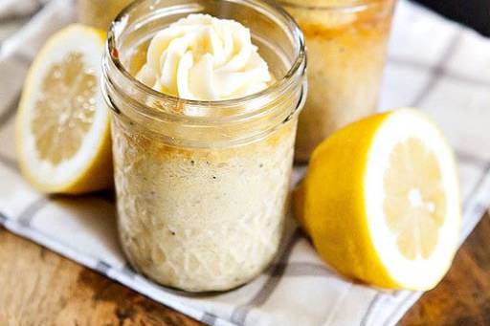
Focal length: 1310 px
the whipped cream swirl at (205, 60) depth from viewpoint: 0.450m
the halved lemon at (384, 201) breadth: 0.064m
